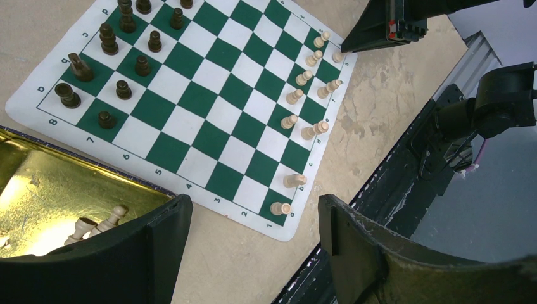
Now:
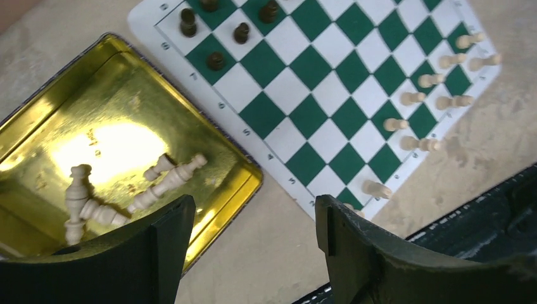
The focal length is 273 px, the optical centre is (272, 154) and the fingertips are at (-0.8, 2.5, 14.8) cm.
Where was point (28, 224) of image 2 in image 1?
out of view
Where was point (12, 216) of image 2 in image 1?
out of view
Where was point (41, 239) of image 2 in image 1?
out of view
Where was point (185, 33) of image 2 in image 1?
[69, 106]
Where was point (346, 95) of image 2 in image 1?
[238, 112]
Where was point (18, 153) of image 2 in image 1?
out of view
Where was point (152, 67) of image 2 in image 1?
[45, 144]
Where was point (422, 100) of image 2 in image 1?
[303, 95]
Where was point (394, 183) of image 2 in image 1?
[310, 170]
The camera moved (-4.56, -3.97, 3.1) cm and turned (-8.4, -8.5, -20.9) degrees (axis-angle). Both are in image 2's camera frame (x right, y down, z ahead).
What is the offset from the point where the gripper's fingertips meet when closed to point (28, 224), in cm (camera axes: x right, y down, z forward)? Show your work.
Same point in image 1: out of view, so can't triangulate
Estimated depth: about 22.8 cm
Right of the camera: about -20.7 cm
Down from the camera: about 5.9 cm
Offset = (right, down, depth) - fingertips = (-20.7, 5.9, 22.8) - (-0.8, 2.5, 14.8) = (-19.9, 3.4, 8.0) cm
Between the fingers? no
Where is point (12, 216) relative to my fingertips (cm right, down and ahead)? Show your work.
Same point in image 1: out of view, so can't triangulate
Estimated depth: about 22.3 cm
Right of the camera: about -21.5 cm
Down from the camera: about 5.1 cm
Offset = (right, down, depth) - fingertips = (-21.5, 5.1, 22.3) - (-0.8, 2.5, 14.8) = (-20.7, 2.6, 7.5) cm
Between the fingers? no
